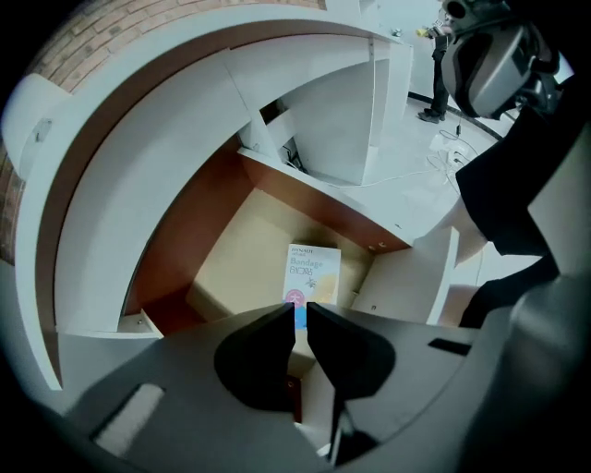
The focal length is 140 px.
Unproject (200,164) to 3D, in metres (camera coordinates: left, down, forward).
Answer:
(0.095, -0.070, 0.110)

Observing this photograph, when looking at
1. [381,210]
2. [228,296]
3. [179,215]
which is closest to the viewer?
[179,215]

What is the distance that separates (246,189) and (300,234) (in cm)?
13.2

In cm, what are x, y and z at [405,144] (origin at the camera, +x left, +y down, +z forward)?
(-90.2, -77.9, 87.9)

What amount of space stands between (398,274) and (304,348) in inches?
7.76

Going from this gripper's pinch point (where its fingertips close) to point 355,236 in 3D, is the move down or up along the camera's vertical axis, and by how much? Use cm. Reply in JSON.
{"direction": "up", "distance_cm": 5.4}

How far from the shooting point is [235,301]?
8.58 inches

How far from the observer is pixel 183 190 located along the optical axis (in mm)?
129

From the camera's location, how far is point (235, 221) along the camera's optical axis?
0.818ft

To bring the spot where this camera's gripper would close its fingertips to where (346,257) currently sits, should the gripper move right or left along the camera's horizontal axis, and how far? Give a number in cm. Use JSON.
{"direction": "right", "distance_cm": 7.8}

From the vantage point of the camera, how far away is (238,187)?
0.739 feet

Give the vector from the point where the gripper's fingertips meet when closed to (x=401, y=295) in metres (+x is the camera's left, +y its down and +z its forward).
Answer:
(-0.107, 0.013, 0.020)

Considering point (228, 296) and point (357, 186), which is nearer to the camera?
point (228, 296)

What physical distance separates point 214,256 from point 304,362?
0.834ft

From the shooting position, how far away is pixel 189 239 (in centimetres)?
17.5

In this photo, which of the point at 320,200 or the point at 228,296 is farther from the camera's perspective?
the point at 228,296

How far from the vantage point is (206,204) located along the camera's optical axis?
0.576 feet

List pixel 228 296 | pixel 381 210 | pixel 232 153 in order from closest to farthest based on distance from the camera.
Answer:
pixel 232 153 → pixel 228 296 → pixel 381 210

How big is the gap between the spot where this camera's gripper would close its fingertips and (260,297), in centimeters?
14.3

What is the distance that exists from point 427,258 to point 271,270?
22.1cm

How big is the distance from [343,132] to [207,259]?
2.421 feet

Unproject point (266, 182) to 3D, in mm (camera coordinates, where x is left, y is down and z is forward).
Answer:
(54, -90, 219)

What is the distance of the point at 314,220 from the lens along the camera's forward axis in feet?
0.83

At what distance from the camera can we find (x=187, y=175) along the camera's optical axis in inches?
4.09

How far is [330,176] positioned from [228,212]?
2.627ft

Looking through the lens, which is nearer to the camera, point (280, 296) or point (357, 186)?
point (280, 296)

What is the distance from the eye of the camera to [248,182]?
0.24m
